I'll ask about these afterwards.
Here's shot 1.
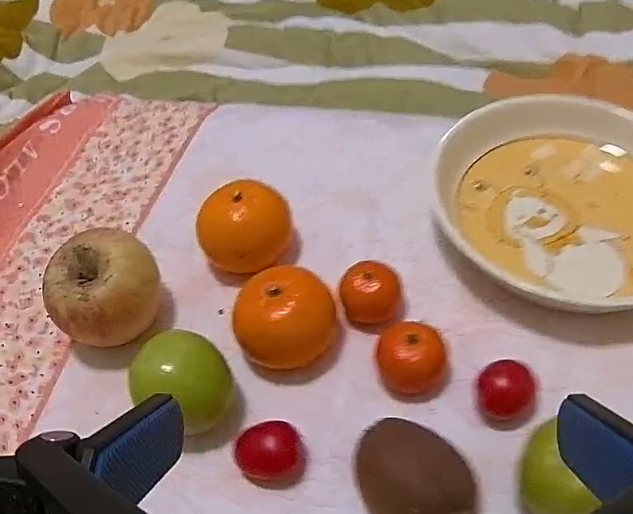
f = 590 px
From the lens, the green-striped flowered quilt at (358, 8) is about 0.961 m away.
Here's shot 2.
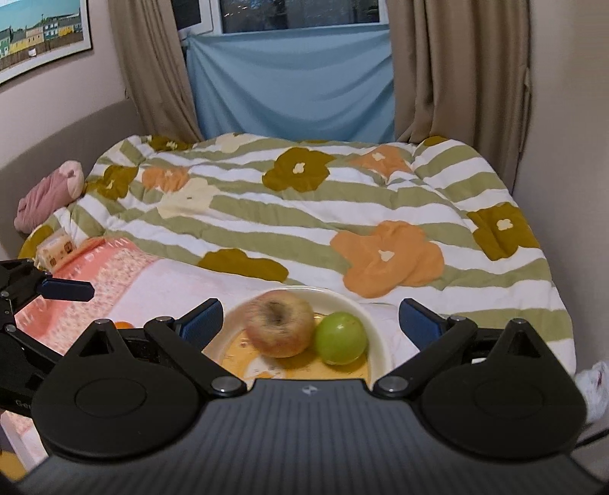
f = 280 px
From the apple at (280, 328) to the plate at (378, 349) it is 0.101 m.
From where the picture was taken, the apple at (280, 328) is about 0.255 m away.
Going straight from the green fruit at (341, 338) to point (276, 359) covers 0.082 m.
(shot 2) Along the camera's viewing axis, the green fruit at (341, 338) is 0.256 m out.
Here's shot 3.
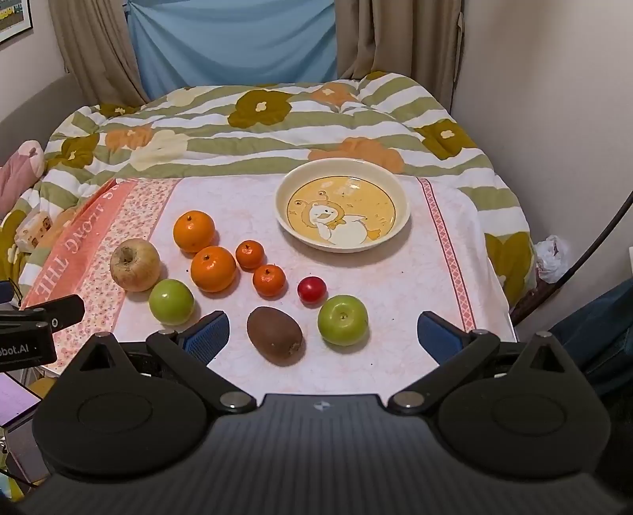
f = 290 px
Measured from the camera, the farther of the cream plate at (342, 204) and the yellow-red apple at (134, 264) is the cream plate.
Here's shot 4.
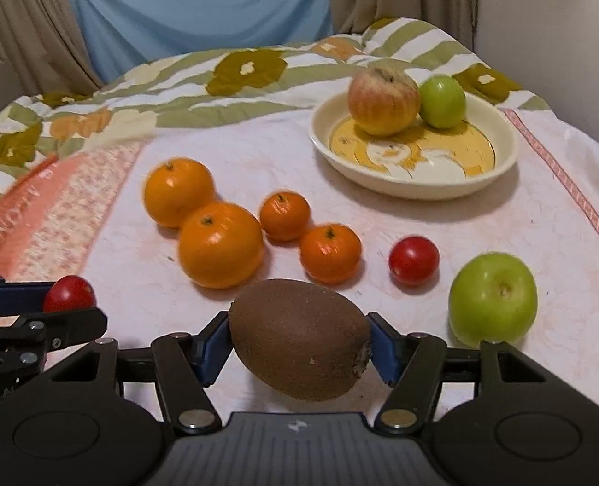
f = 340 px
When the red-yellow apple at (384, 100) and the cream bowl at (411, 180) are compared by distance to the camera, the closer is the cream bowl.
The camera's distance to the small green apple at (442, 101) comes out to 0.295 m.
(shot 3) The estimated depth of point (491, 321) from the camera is 0.295 m.
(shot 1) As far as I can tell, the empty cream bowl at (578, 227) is 0.366 m from the camera.
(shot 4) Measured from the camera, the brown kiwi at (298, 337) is 0.114 m away.
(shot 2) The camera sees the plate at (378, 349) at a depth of 0.263 m.
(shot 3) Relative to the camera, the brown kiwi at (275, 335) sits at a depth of 0.284 m.
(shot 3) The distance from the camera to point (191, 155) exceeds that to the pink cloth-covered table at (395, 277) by 0.523 m.
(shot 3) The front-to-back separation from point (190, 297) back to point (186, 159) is 0.571 m.
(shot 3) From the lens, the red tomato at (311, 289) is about 0.332 m away.
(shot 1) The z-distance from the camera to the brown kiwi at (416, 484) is 0.246 m.
